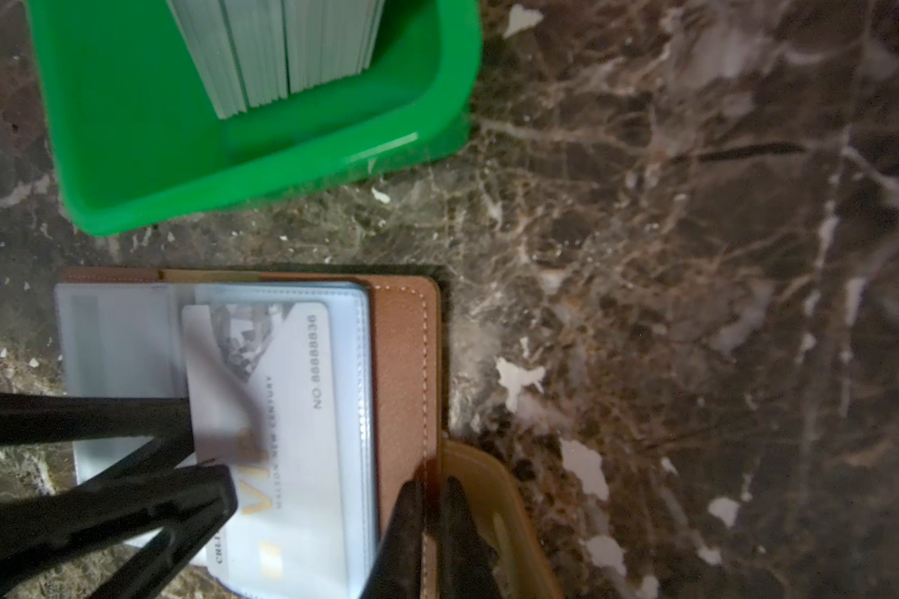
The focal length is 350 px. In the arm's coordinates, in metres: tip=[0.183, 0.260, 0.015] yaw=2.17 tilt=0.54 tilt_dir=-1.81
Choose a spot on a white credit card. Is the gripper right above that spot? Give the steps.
White credit card: pixel (259, 365)
Spot straight below the gripper: (431, 487)
Offset right in the image ≈ -0.050 m
Offset up in the image ≈ 0.030 m
Image right, in the arm's axes = (cos(yaw), sin(yaw)) = (cos(2.17), sin(2.17)) = (-0.564, 0.826)
Image up, in the arm's axes = (-sin(yaw), cos(yaw)) = (-0.826, -0.564)
Move = offset right × image right + offset up × image up = -0.050 × (-0.564, 0.826) + 0.030 × (-0.826, -0.564) = (0.003, -0.058) m
Target = tip + move = (0.183, 0.260) + (0.003, -0.058) = (0.186, 0.202) m
Distance to move = √(0.003² + (-0.058)²) = 0.058 m
Lined up (within 0.02 m)? 0.058 ≥ 0.02, so no
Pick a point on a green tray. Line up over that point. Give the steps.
Green tray: pixel (151, 160)
Spot straight below the gripper: (431, 487)
Offset right in the image ≈ -0.067 m
Offset up in the image ≈ 0.083 m
Image right, in the arm's axes = (cos(yaw), sin(yaw)) = (cos(2.17), sin(2.17)) = (-0.564, 0.826)
Image up, in the arm's axes = (-sin(yaw), cos(yaw)) = (-0.826, -0.564)
Move = offset right × image right + offset up × image up = -0.067 × (-0.564, 0.826) + 0.083 × (-0.826, -0.564) = (-0.031, -0.102) m
Target = tip + move = (0.183, 0.260) + (-0.031, -0.102) = (0.152, 0.158) m
Distance to move = √((-0.031)² + (-0.102)²) = 0.107 m
Already lined up (within 0.02 m)? 0.107 ≥ 0.02, so no
